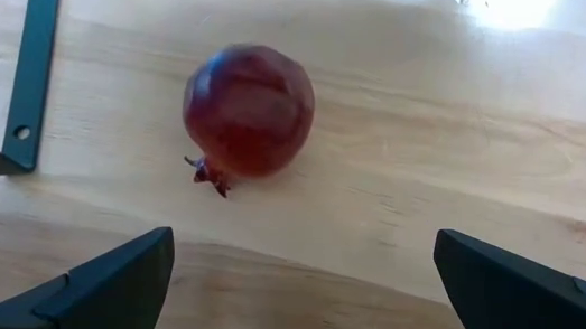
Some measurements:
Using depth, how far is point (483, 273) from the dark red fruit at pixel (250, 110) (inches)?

3.1 inches

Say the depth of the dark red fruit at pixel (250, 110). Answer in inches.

4.7 inches

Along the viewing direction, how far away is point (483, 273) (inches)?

3.3 inches

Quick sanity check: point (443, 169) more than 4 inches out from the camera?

yes

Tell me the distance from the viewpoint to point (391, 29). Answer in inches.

7.1 inches

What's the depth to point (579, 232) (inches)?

5.7 inches

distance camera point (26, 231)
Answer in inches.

5.5 inches

